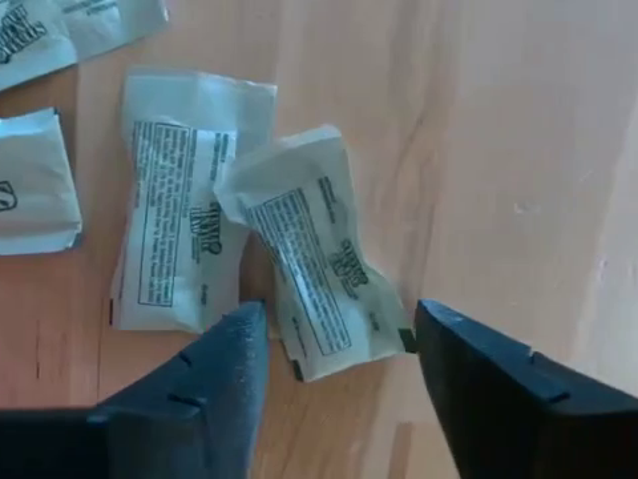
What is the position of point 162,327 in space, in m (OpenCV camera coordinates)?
(-0.038, 0.022, 0.104)

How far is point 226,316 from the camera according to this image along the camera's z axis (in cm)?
9.6

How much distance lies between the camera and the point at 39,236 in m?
0.097

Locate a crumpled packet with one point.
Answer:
(315, 260)

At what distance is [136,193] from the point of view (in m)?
0.097

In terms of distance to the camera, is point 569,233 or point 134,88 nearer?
point 134,88

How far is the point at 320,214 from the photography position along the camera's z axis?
0.103 m

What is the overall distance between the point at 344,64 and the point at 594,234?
0.259 feet

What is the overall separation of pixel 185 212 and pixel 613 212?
4.30 inches

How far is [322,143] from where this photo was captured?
0.331ft

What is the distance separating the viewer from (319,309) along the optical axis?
0.106 meters

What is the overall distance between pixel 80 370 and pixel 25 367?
0.013 metres

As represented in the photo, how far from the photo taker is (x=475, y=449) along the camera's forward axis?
0.078 metres

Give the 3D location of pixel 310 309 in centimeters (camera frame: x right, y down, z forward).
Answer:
(-0.2, 1.7, 10.6)

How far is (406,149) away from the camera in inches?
4.15

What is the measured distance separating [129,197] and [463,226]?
0.268ft
